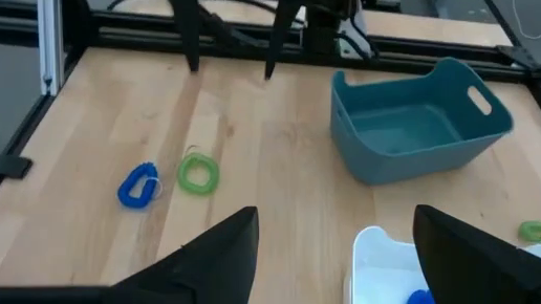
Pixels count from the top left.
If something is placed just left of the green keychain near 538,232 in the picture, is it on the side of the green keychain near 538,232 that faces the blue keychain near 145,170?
yes
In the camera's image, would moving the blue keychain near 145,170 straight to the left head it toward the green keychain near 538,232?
no
